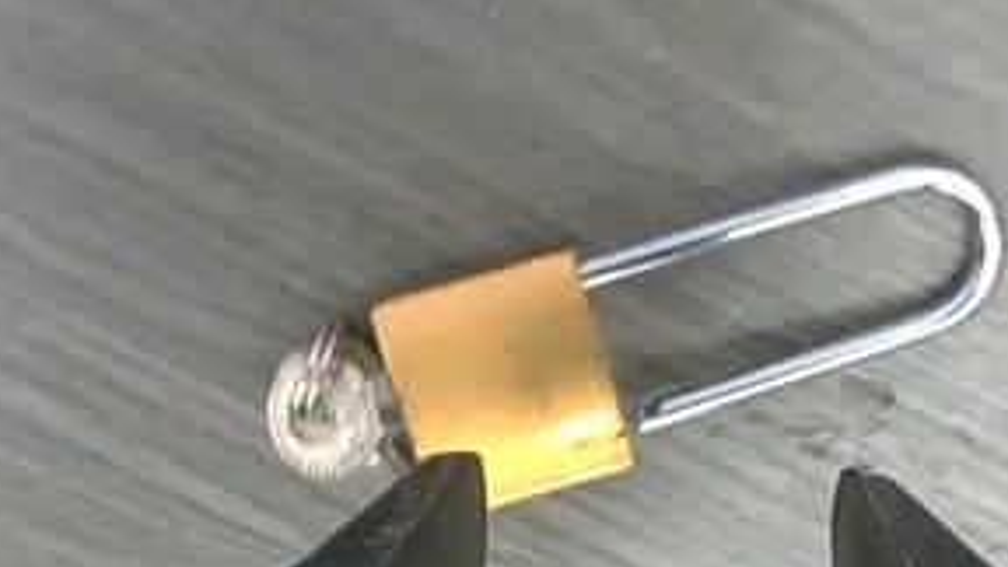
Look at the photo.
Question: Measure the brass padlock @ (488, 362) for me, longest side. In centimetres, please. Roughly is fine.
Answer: around 10 centimetres

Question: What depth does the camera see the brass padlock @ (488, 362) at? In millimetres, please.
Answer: around 166 millimetres

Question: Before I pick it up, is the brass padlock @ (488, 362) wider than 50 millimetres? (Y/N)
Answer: N

